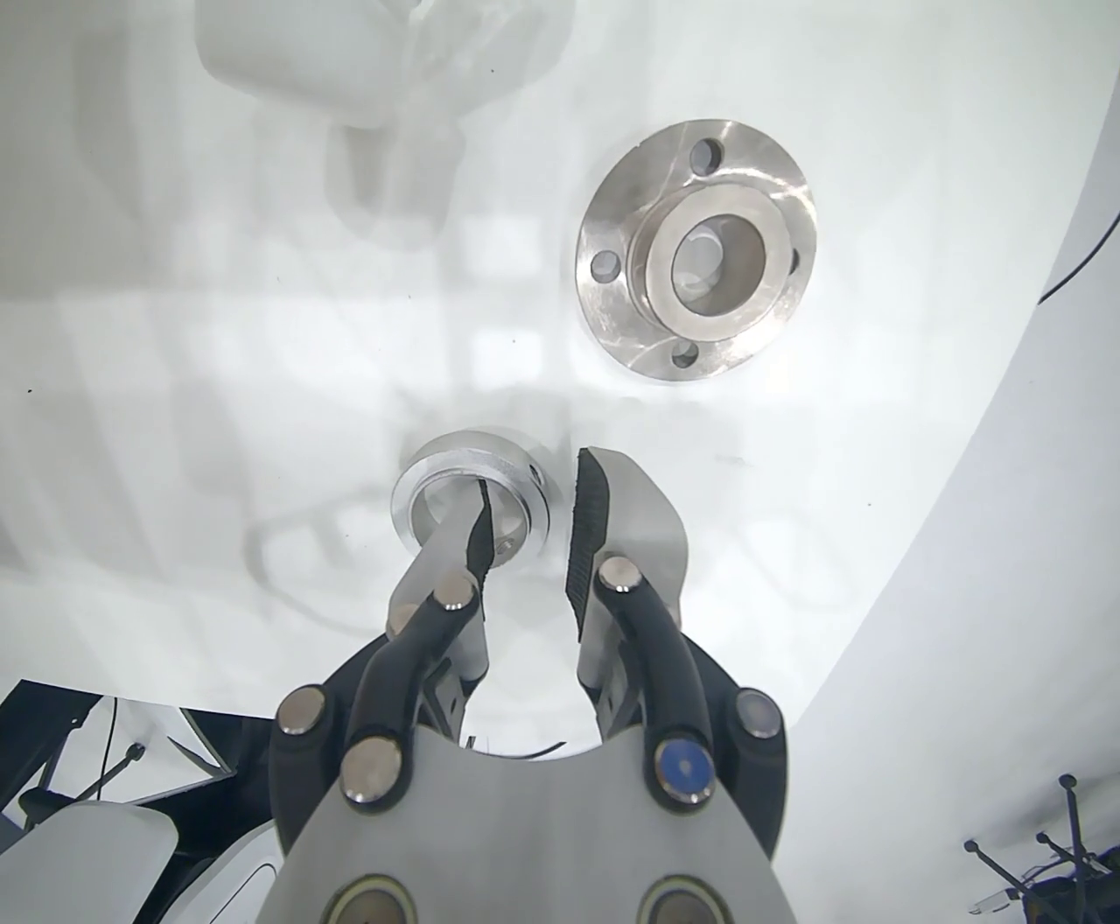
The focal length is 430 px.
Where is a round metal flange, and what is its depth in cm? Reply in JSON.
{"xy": [697, 235], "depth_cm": 10.0}
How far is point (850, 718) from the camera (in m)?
1.177
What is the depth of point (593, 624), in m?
0.086
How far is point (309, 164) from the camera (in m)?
0.101
